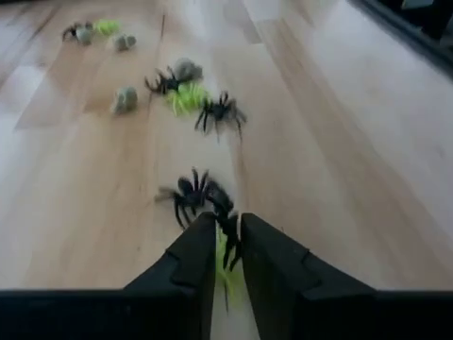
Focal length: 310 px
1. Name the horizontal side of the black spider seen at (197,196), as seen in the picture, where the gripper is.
right
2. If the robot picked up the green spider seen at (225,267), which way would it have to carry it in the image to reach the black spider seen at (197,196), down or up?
up
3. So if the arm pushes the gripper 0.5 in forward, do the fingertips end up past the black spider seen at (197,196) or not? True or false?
false
